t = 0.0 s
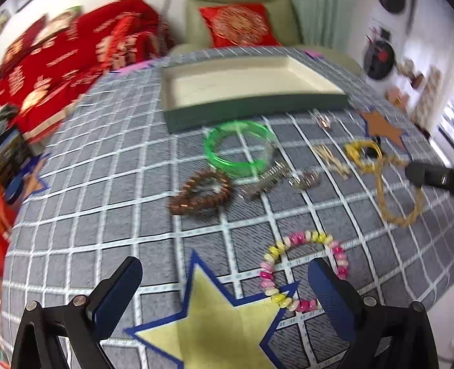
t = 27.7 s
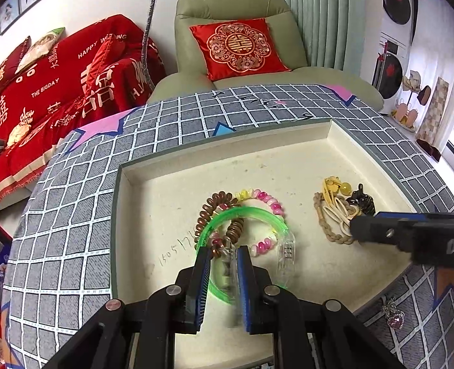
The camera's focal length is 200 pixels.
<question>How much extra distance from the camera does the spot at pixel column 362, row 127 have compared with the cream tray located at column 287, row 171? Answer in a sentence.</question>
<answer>Along the optical axis, the spot at pixel column 362, row 127 is offset behind the cream tray located at column 287, row 171 by 88 mm.</answer>
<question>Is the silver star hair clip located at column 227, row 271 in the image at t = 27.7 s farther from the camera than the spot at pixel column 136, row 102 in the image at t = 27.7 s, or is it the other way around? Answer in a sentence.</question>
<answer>Depth comparison of the silver star hair clip located at column 227, row 271 in the image at t = 27.7 s and the spot at pixel column 136, row 102 in the image at t = 27.7 s: the farther is the spot at pixel column 136, row 102 in the image at t = 27.7 s.</answer>
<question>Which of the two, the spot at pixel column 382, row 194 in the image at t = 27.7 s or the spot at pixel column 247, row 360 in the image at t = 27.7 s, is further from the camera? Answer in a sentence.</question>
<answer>Of the spot at pixel column 382, row 194 in the image at t = 27.7 s and the spot at pixel column 247, row 360 in the image at t = 27.7 s, the one sitting further away is the spot at pixel column 382, row 194 in the image at t = 27.7 s.</answer>
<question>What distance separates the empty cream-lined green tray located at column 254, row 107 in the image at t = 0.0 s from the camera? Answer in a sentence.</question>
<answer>In camera coordinates, the empty cream-lined green tray located at column 254, row 107 in the image at t = 0.0 s has a depth of 238 mm.</answer>
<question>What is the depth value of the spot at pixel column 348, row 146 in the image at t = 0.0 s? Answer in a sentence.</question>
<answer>The spot at pixel column 348, row 146 in the image at t = 0.0 s sits 210 mm from the camera.</answer>
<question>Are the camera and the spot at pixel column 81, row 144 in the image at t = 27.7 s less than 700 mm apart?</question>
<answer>Yes.</answer>
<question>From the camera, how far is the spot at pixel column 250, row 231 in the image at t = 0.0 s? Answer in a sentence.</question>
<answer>The distance from the camera to the spot at pixel column 250, row 231 in the image at t = 0.0 s is 154 mm.</answer>
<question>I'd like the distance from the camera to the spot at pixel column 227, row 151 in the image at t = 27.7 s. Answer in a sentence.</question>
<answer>The distance from the camera to the spot at pixel column 227, row 151 in the image at t = 27.7 s is 233 mm.</answer>
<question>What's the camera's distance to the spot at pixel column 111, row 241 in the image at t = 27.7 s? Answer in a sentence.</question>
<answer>The distance between the lens and the spot at pixel column 111, row 241 in the image at t = 27.7 s is 134 mm.</answer>
